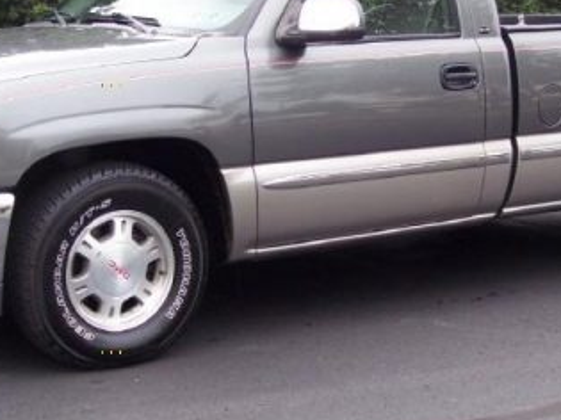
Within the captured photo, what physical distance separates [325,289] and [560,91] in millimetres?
1645

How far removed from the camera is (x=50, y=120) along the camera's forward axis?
4.72 meters

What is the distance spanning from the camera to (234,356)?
5.33m

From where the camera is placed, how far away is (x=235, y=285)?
259 inches

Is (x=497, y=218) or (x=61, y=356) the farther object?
(x=497, y=218)

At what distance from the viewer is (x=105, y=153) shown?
16.6 ft

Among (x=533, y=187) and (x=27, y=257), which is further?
(x=533, y=187)

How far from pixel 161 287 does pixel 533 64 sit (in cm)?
228

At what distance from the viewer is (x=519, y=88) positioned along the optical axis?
6011 mm

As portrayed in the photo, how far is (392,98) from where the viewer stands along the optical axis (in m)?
5.57

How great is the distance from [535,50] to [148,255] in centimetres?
234

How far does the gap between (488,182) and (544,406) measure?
5.14 feet

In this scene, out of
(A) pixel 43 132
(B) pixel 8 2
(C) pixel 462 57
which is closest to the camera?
(A) pixel 43 132

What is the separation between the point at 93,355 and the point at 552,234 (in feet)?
13.2

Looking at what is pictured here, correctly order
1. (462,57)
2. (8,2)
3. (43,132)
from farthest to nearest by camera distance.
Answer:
(8,2)
(462,57)
(43,132)

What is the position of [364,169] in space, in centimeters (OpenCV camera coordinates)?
(39, -19, 551)

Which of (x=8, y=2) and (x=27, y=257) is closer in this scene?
(x=27, y=257)

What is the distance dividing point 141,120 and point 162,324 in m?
0.90

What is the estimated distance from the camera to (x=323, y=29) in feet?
17.1

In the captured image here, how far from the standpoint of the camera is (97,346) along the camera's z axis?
4.98 meters

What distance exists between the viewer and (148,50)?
16.6 feet

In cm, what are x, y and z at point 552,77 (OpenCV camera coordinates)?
(142, -69, 614)

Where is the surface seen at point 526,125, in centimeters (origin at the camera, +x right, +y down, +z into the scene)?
(126, -43, 607)
